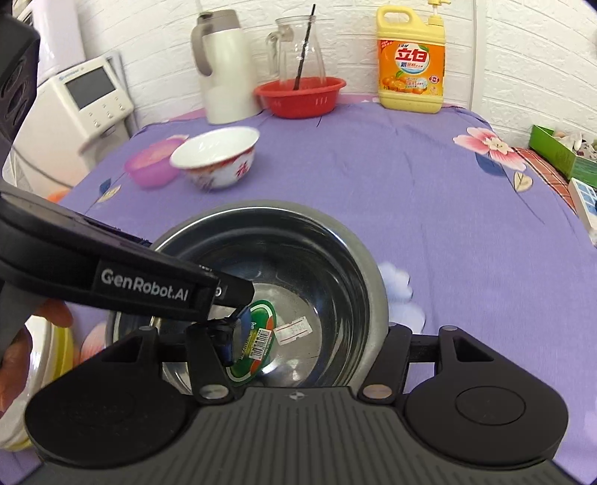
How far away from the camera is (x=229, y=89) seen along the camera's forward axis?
498mm

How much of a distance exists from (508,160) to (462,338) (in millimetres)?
406

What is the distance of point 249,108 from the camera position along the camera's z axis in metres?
0.544

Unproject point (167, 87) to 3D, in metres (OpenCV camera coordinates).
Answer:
(-0.369, -0.440, 0.639)

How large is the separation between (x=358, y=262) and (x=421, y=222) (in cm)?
16.4

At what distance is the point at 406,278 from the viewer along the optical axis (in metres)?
0.204

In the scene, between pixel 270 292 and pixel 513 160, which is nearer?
pixel 270 292

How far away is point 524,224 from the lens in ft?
0.745

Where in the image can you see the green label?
(257,336)

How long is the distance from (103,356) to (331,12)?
70.9cm

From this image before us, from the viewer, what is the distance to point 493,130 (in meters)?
0.581

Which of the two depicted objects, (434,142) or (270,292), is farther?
(434,142)

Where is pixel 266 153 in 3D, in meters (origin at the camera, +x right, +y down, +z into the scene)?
(-0.047, -0.133, 0.397)

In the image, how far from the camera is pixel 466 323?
16.7 cm

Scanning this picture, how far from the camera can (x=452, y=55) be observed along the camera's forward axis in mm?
483

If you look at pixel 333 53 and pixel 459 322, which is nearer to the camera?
pixel 459 322

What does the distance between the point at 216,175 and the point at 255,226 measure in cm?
18.2

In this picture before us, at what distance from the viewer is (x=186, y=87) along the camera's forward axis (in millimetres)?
636
